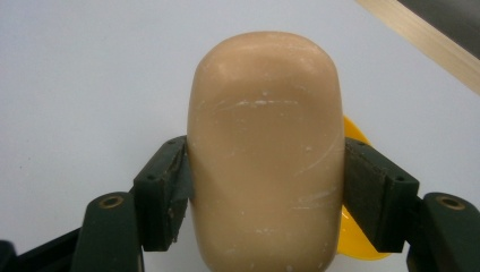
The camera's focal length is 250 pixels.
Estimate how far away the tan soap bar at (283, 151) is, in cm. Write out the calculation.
Real size: about 5.4 cm
Opposite edges: (189, 151), (343, 151)
Size in pixels = 343 - 189 = 154 px
Depth = focal length * real size / size in pixels = 250 * 5.4 / 154 = 8.8 cm
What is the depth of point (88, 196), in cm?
17.8
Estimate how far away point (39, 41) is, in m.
0.221
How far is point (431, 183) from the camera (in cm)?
22.4
